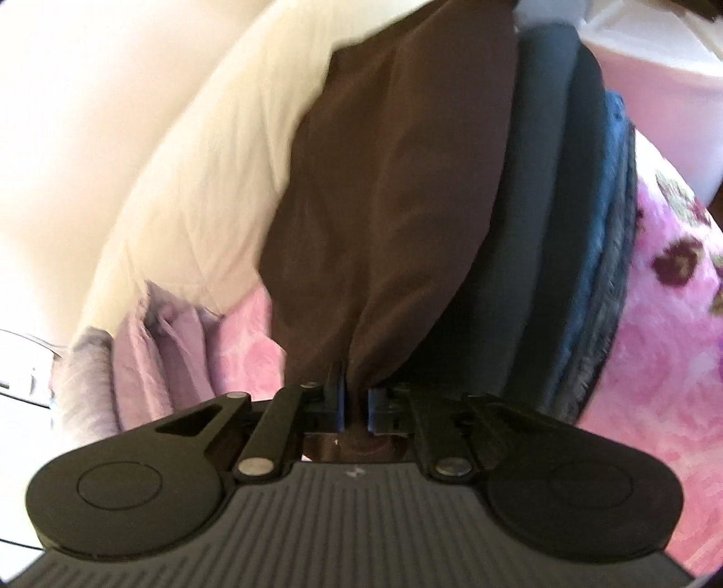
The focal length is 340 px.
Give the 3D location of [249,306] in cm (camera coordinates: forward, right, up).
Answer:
(61.1, -20.0, -2.3)

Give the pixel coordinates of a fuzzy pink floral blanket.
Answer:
(669, 344)

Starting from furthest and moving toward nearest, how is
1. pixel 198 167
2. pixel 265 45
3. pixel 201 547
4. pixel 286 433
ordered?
pixel 198 167 > pixel 265 45 > pixel 286 433 > pixel 201 547

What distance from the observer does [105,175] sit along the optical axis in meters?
0.467

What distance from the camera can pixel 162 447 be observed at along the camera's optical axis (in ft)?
0.204

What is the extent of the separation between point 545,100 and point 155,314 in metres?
0.642

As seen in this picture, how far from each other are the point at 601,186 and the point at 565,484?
216 millimetres

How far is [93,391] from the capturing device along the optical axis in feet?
1.514

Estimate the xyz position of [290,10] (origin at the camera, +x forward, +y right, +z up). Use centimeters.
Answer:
(31.2, -8.5, 36.4)

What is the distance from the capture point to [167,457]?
5.9cm

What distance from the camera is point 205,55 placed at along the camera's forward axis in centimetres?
39.5

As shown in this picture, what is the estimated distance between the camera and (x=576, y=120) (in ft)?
0.566

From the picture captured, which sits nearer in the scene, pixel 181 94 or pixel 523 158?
pixel 523 158

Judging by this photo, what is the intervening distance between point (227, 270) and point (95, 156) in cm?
34.4

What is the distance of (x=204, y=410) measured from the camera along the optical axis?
83mm

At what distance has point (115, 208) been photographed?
1.725 ft

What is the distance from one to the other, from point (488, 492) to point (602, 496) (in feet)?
0.080

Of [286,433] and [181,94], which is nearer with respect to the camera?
[286,433]
